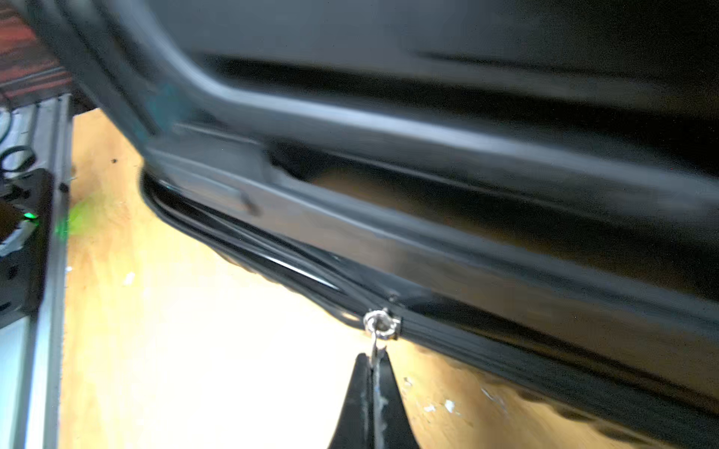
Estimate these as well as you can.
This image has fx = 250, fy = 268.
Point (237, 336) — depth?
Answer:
19.8 centimetres.
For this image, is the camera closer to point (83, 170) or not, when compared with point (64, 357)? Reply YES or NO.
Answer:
NO.
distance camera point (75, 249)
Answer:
25.3 centimetres.
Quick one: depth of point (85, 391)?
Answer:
18.4 centimetres.
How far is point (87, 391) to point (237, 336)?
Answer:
11.0 centimetres.
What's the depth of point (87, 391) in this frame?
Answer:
18.4 centimetres.
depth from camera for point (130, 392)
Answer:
18.2 centimetres.
